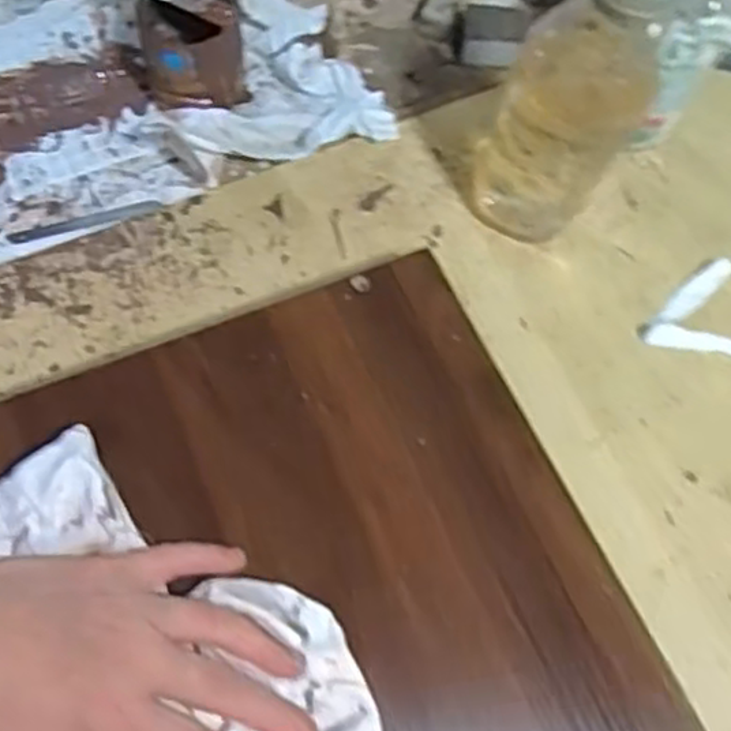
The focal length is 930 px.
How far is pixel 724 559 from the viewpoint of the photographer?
531mm

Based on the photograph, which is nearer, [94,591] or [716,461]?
[94,591]

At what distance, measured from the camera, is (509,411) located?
49.9cm

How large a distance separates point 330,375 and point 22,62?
34.3cm

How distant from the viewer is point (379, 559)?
465 millimetres

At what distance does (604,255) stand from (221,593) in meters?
0.328

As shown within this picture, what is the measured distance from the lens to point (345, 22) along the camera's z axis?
0.678 meters

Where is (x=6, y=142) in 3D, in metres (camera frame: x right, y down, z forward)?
(-0.241, -0.149, 0.597)

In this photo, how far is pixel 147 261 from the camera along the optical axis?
1.826 ft

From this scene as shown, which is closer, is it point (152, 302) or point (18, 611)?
point (18, 611)

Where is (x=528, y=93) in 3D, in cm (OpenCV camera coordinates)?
(8.4, -14.1, 48.0)

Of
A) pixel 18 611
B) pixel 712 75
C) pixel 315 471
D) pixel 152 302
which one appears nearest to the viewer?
pixel 18 611

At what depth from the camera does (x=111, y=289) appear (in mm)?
546

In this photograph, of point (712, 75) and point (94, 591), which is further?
point (712, 75)

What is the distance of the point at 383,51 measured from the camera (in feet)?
2.213

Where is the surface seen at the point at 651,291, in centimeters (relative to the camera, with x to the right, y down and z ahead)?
(17.7, -4.7, 58.9)

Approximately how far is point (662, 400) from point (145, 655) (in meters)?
0.334

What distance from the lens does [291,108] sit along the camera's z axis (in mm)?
624

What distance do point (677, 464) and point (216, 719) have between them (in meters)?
0.298

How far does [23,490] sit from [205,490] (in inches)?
3.56

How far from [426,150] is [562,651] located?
32.4 centimetres

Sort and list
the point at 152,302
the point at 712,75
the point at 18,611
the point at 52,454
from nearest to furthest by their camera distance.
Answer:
the point at 18,611 < the point at 52,454 < the point at 152,302 < the point at 712,75

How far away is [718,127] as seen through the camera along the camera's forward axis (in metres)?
0.658
